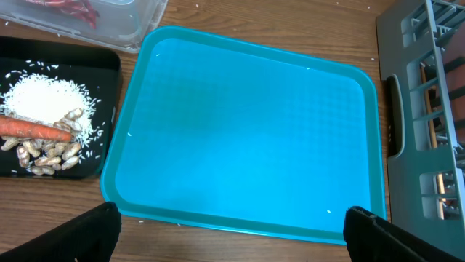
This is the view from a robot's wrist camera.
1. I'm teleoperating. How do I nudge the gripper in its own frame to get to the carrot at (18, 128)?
Left 267 mm, down 52 mm, forward 192 mm
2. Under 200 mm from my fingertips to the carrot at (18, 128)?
No
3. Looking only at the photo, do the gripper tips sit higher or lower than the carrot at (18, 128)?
Lower
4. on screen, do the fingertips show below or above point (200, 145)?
Below
